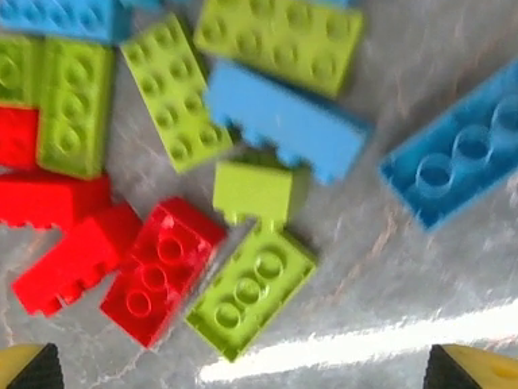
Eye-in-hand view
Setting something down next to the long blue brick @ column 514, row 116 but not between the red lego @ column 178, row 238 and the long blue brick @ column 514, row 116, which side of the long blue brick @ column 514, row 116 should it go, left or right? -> right
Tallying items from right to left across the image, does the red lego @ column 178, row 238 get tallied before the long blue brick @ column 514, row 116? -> no
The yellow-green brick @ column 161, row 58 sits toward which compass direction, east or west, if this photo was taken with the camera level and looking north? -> west
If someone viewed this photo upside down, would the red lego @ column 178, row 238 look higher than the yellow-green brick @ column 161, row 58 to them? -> yes
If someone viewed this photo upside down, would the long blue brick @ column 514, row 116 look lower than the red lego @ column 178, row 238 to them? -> yes
